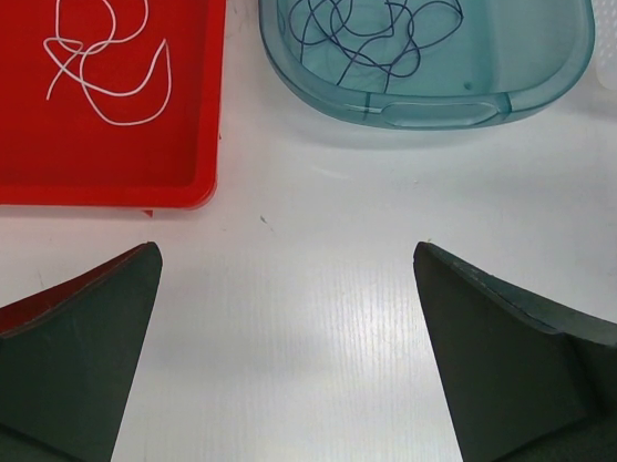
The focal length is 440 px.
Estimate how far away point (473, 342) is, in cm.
10.3
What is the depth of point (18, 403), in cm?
7.3
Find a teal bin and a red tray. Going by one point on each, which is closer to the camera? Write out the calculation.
Teal bin: at (394, 29), depth ≈ 40.8 cm
Red tray: at (8, 146), depth ≈ 36.6 cm
Compare the depths: 36.6 < 40.8
Answer: red tray
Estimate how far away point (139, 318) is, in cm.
13.0
